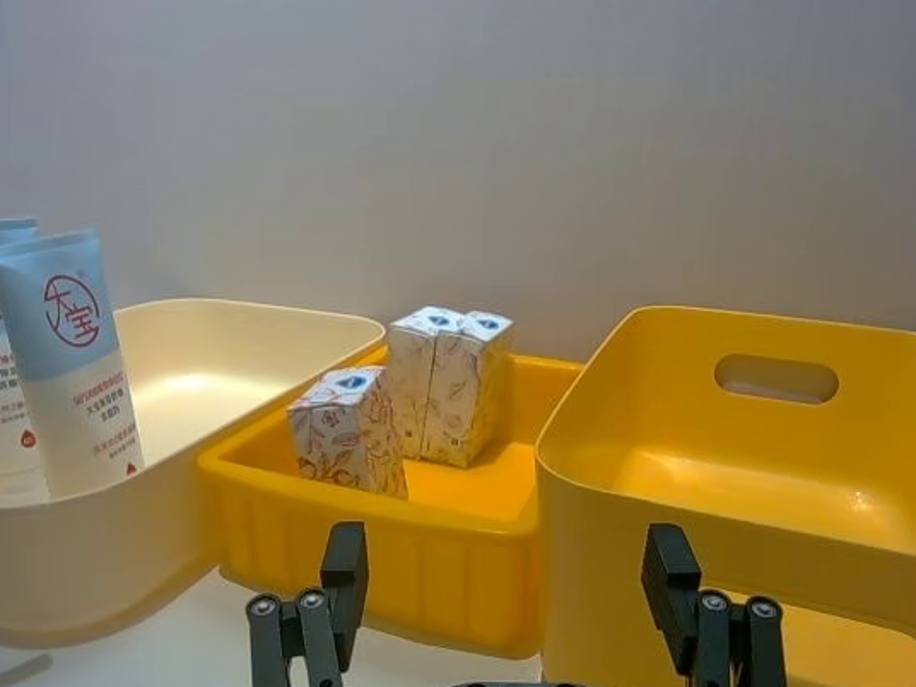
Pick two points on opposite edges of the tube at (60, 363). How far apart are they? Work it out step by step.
Actual span ≈ 5.4 cm
Opposite edges: (20, 376), (118, 347)
Span in the image = √((118 − 20)² + (376 − 347)²) = 102 px
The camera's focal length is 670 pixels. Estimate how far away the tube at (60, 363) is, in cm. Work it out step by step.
Distance = focal length × actual span / span in the image = 670 × 5.4 / 102 = 35.5 cm
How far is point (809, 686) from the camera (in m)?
0.23
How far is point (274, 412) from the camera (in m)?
0.40
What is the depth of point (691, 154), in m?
0.44
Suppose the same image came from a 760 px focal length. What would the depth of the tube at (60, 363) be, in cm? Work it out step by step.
Distance = focal length × actual span / span in the image = 760 × 5.4 / 102 = 40.2 cm
